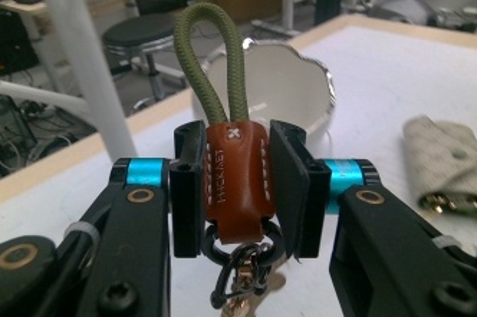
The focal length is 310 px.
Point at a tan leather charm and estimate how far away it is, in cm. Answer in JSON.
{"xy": [237, 191], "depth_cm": 9.0}
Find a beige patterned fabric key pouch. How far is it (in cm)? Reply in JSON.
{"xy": [457, 190], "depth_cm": 24.9}
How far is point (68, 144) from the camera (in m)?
1.488
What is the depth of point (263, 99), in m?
0.350
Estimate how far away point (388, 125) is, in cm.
36.0
